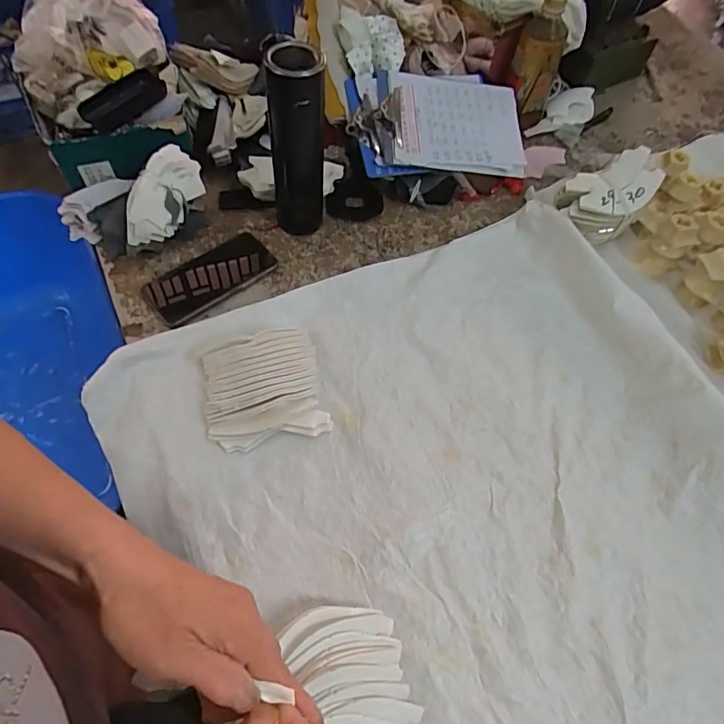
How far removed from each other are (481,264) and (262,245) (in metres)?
0.300

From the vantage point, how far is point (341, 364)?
1.923 feet

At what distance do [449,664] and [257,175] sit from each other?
2.074 ft

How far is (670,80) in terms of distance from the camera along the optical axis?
949mm

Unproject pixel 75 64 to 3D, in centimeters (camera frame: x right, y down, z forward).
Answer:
(-38.7, -40.2, 66.6)

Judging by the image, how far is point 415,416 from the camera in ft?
1.838

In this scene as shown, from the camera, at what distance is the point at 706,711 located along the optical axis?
44.1 centimetres

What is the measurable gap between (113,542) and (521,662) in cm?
37.5

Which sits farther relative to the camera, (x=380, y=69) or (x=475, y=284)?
(x=380, y=69)

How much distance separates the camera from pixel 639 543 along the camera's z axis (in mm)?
510

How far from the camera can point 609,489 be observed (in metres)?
0.537

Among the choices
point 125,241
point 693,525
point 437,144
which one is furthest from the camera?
point 437,144

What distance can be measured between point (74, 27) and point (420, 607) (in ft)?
2.687

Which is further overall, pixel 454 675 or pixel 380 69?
pixel 380 69

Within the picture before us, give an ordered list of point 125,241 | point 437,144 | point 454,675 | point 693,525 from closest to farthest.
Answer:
point 454,675 < point 693,525 < point 125,241 < point 437,144

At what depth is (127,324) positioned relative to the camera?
603 mm

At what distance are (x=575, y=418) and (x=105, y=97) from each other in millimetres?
704

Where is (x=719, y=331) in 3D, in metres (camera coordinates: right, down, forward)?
(0.471, -0.041, 0.655)

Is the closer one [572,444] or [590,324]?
[572,444]

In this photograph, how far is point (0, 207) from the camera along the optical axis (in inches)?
31.60

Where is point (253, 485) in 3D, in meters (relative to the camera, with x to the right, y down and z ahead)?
(-0.113, 0.128, 0.514)

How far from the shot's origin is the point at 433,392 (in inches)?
22.78

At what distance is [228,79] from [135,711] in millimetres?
789
